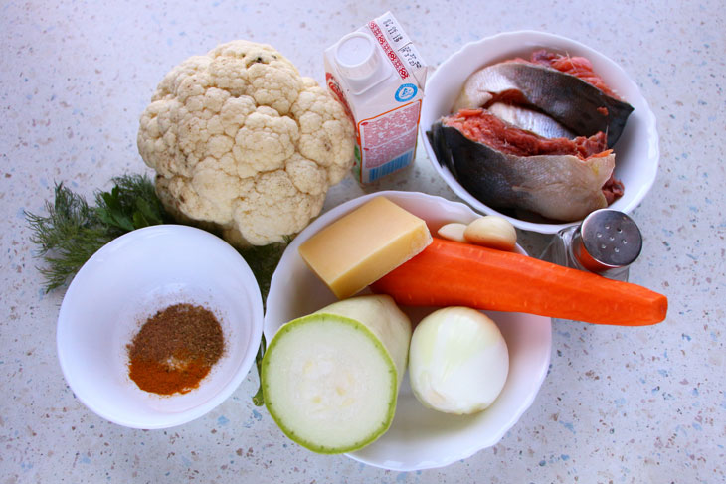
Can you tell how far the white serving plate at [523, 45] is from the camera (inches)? Approximately 19.9 in.
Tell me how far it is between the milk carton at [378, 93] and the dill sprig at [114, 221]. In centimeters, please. The distance is about 21.0 cm.
